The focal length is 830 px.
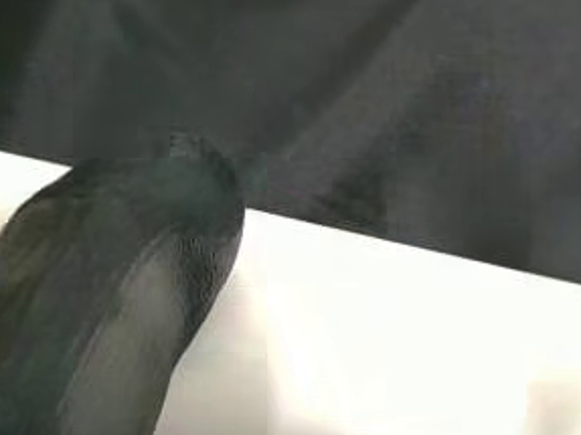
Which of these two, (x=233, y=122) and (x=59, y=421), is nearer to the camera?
(x=59, y=421)

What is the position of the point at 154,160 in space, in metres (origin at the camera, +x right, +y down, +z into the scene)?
(-0.013, -0.006, 0.084)

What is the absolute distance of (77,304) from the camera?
0.067m

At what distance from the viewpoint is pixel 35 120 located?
13.7 cm

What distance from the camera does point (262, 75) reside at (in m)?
0.155

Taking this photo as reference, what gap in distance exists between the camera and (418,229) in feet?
0.498

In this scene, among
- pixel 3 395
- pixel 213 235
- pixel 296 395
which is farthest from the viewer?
pixel 296 395

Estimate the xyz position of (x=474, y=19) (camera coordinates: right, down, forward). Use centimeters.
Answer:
(4.0, -4.3, 17.1)

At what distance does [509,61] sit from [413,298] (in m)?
0.065

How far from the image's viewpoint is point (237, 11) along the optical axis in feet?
0.517

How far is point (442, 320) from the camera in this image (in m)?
0.134

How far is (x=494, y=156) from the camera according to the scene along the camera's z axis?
0.529ft

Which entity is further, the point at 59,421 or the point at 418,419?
the point at 418,419

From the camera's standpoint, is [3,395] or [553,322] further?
[553,322]

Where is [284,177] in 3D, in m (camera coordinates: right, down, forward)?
(-0.001, -0.007, 0.148)

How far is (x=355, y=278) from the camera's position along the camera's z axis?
5.22 inches

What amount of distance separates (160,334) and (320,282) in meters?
0.055

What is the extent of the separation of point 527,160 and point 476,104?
16mm

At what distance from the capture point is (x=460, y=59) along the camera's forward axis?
16.7 cm

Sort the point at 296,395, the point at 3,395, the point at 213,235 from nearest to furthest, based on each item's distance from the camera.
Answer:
the point at 3,395, the point at 213,235, the point at 296,395

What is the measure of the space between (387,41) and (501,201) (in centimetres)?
4.0

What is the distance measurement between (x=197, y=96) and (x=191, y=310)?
0.227 ft

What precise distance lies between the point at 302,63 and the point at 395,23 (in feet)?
0.076
